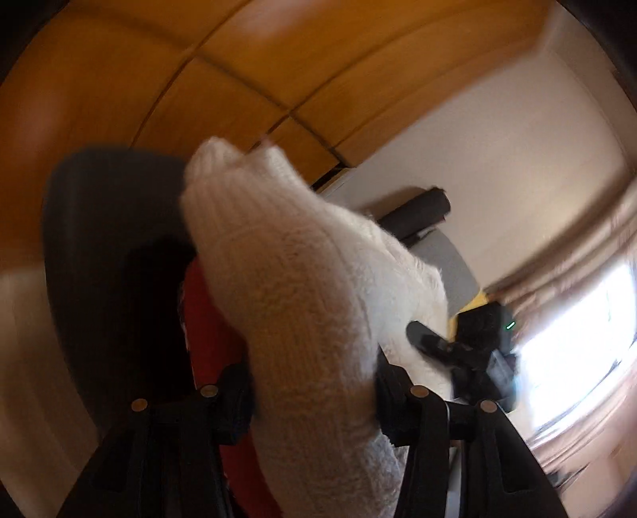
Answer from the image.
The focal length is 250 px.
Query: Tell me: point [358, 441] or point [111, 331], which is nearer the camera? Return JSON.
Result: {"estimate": "point [358, 441]"}
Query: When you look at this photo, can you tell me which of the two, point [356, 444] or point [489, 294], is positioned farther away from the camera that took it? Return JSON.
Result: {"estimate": "point [489, 294]"}
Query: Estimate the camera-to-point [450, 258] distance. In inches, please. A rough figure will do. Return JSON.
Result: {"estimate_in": 39}
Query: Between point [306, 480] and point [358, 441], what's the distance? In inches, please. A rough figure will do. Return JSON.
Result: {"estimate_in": 1}
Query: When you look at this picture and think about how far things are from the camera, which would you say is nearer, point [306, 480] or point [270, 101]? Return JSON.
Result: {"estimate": "point [306, 480]"}
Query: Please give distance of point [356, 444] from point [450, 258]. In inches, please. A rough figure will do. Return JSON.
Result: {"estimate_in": 44}
